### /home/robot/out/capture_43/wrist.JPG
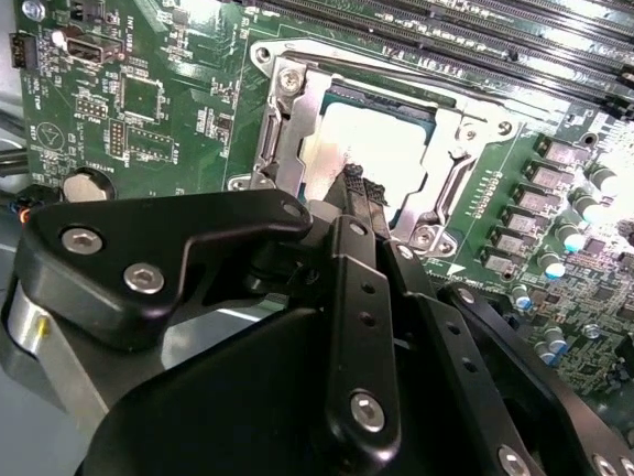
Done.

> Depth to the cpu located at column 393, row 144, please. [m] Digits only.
0.163
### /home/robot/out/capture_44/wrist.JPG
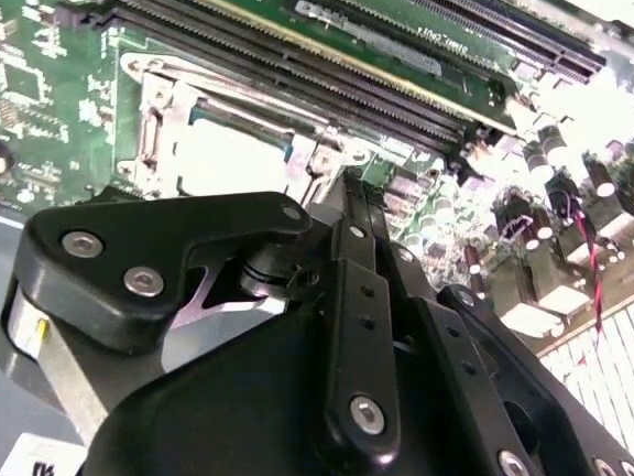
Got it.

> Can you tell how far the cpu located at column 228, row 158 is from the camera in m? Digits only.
0.182
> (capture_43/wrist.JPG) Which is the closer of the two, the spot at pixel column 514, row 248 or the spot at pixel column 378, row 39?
spot at pixel column 378, row 39
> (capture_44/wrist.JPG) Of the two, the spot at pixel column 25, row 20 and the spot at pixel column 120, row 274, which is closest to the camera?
spot at pixel column 120, row 274
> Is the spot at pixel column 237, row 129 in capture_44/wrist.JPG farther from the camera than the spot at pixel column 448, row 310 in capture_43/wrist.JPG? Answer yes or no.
yes
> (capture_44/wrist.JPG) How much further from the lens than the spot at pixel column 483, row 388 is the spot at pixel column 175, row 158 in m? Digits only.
0.108
